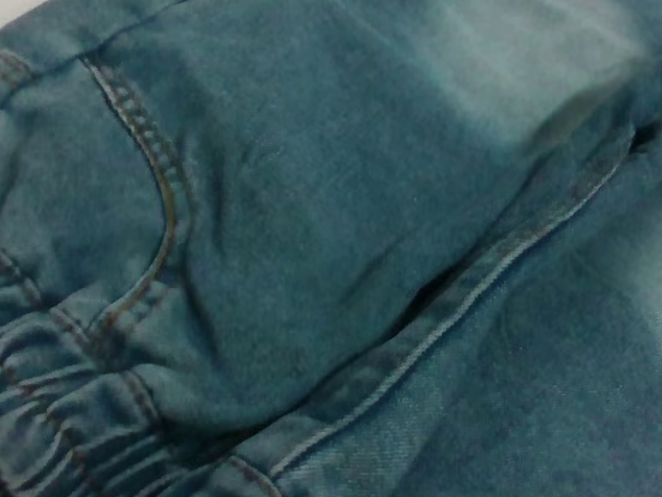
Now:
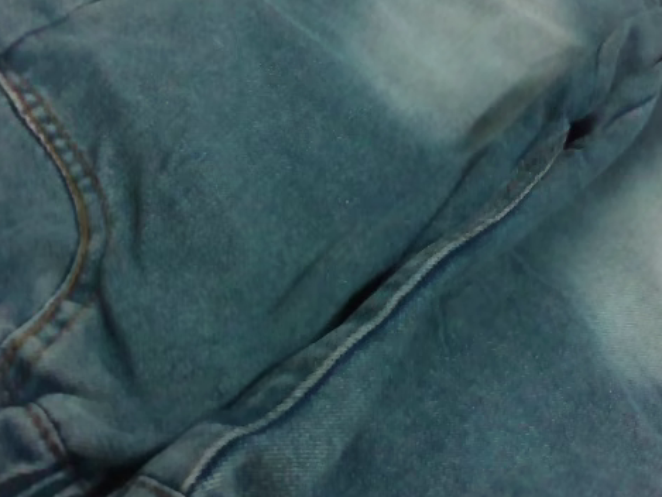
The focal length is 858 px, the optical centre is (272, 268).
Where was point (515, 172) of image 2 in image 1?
[581, 175]
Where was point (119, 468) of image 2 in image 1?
[206, 435]
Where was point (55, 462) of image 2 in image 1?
[148, 426]
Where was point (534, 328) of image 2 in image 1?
[595, 327]
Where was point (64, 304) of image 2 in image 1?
[152, 283]
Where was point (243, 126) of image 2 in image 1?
[317, 123]
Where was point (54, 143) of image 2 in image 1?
[143, 134]
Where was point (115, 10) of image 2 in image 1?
[199, 11]
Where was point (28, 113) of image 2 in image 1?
[120, 105]
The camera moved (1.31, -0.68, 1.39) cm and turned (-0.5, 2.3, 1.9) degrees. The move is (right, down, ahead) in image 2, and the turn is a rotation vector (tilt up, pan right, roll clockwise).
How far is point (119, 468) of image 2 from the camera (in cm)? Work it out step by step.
In image 1: (206, 435)
Lens distortion: small
Without the rotation = (206, 435) rotated by (0.5, -2.3, -1.9) degrees = (177, 431)
Shift in x = 177 - 119 = 58 px
Pixels from centre = 177 - 272 = -95 px
Depth = (focal length · move right - pixels from centre · move ahead) / shift = (858 · 1.31 - (-95) · 1.39) / 58 = (1123.98 - (-132.05)) / 58 = 1256.03 / 58 = 21.7 cm
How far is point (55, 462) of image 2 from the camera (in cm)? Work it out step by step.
In image 1: (148, 426)
Lens distortion: small
Without the rotation = (148, 426) rotated by (0.5, -2.3, -1.9) degrees = (118, 424)
Shift in x = 118 - 55 = 63 px
Pixels from centre = 118 - 272 = -154 px
Depth = (focal length · move right - pixels from centre · move ahead) / shift = (858 · 1.31 - (-154) · 1.39) / 63 = (1123.98 - (-214.06)) / 63 = 1338.04 / 63 = 21.2 cm
